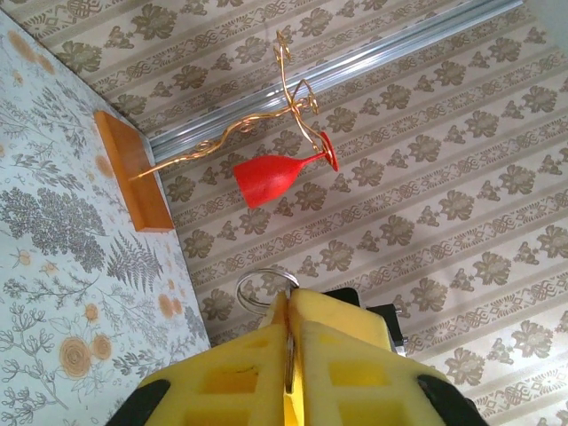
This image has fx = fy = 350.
Question: I wonder if the spot at x=296, y=135 is further away from the camera than the wooden block seen at x=134, y=182. Return a boolean.
Answer: True

Question: I wonder if the spot at x=365, y=338 is further away from the camera than the spot at x=540, y=43. Return a boolean.
Answer: False

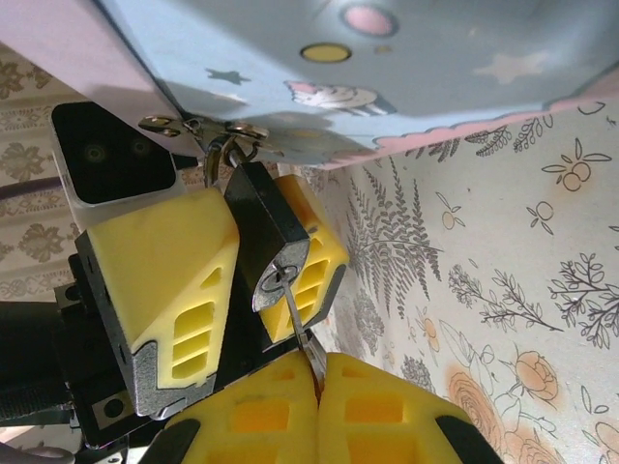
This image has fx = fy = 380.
Question: I wonder if the spot at x=191, y=302 is further away from the camera than the spot at x=18, y=137. Return a boolean.
Answer: False

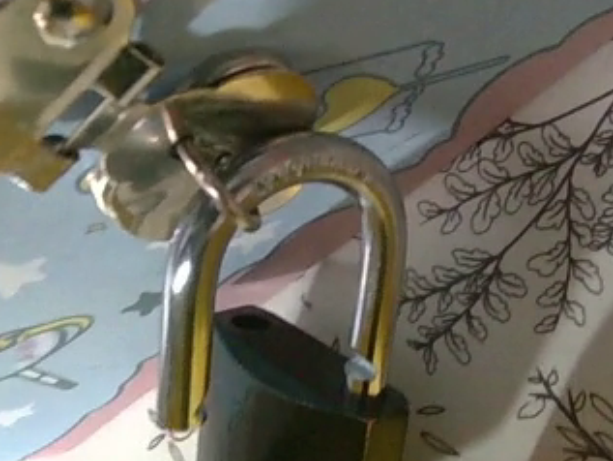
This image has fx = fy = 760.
Question: I wonder if the padlock seen at x=304, y=458 is further away from the camera than the gold hasp seen at x=10, y=84. Return a boolean.
Answer: True

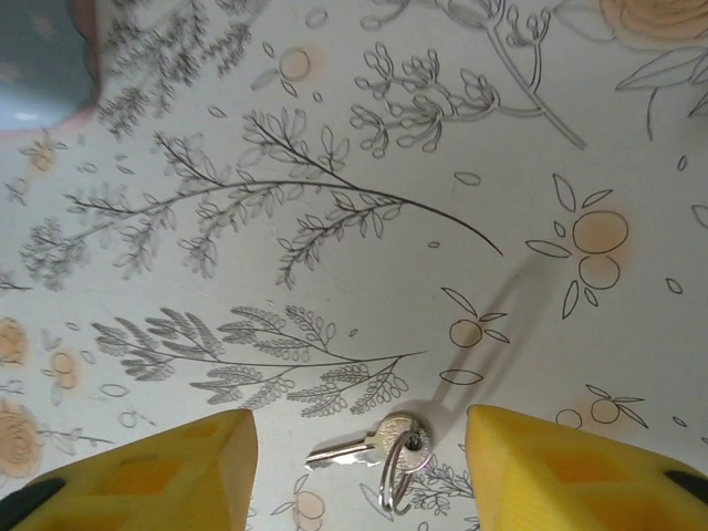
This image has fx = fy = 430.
Question: I wonder if the key seen at x=371, y=441 is further away from the camera than the spot at x=485, y=479. Return a boolean.
Answer: True

